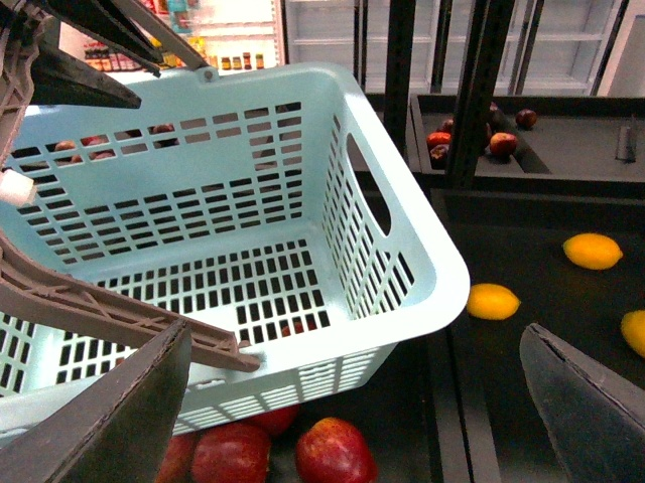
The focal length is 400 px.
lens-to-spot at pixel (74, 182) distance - 385 mm
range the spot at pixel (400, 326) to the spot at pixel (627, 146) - 1203 mm
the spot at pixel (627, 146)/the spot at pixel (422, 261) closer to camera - The spot at pixel (422, 261)
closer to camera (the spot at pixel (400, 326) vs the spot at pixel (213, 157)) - The spot at pixel (400, 326)
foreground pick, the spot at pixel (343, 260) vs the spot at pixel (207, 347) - The spot at pixel (207, 347)
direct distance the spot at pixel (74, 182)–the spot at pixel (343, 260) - 277 mm
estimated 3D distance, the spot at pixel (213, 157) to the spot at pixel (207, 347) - 269 mm
